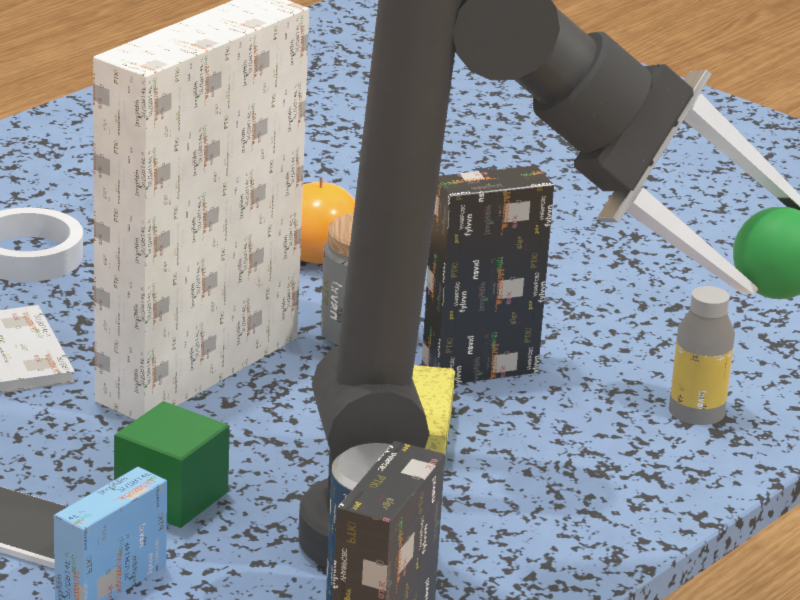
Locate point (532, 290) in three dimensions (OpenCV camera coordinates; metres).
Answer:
(0.108, -0.008, 2.122)

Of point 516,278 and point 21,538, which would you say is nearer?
point 21,538

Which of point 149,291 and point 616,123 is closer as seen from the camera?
point 616,123

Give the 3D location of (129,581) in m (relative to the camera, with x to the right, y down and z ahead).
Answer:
(-0.193, 0.200, 1.853)

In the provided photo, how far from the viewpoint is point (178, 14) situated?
15.600ft

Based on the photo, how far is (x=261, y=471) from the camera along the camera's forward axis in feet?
6.578

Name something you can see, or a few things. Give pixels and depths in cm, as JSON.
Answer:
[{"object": "box", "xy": [197, 201], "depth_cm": 201.9}]

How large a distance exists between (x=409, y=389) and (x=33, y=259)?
53.3cm

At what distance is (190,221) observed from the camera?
6.628 feet

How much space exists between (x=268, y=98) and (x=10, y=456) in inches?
13.57

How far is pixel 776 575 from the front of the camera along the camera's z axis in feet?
10.564

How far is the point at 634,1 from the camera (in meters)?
4.929

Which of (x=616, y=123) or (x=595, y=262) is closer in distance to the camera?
(x=616, y=123)

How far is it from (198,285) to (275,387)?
0.393 feet

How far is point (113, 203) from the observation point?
1.989m

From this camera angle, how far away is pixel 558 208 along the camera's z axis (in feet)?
8.020

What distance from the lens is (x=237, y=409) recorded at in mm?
2086

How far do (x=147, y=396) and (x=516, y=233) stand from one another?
323mm
